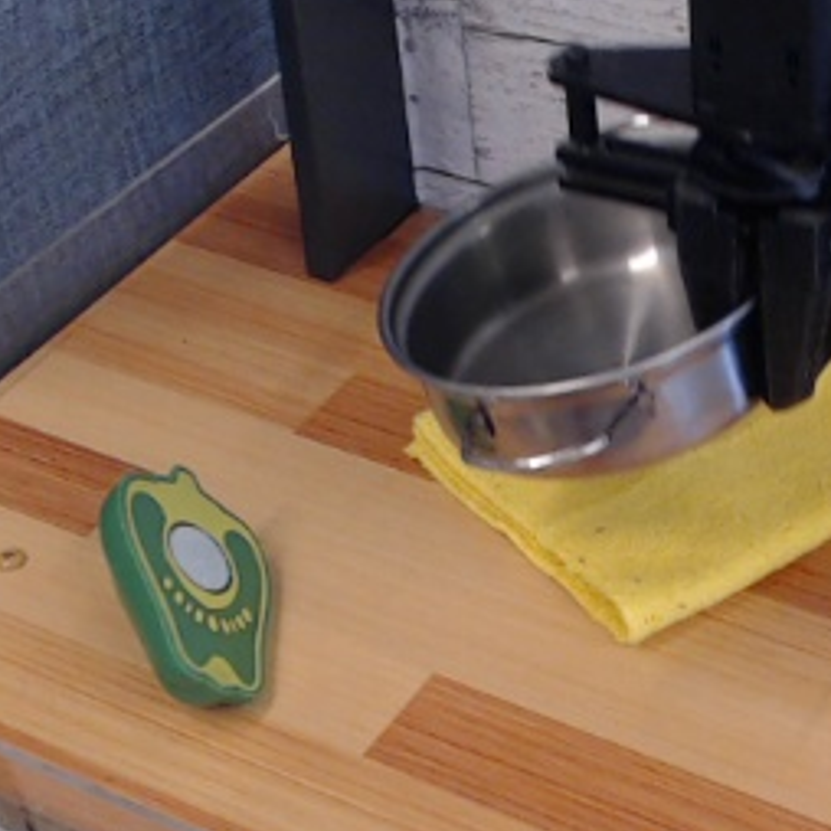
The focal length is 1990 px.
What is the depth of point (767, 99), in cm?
38.1
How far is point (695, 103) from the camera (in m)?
0.390
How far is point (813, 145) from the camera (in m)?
0.383
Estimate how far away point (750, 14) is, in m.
0.370
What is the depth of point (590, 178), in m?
0.422
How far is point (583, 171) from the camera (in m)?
0.422
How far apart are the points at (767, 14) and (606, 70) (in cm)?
4.8
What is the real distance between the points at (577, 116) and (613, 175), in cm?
1.4
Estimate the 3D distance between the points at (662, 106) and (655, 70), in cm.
1.4
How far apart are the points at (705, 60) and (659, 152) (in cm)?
3.7
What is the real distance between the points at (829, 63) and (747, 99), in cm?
1.8
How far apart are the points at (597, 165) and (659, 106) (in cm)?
2.8
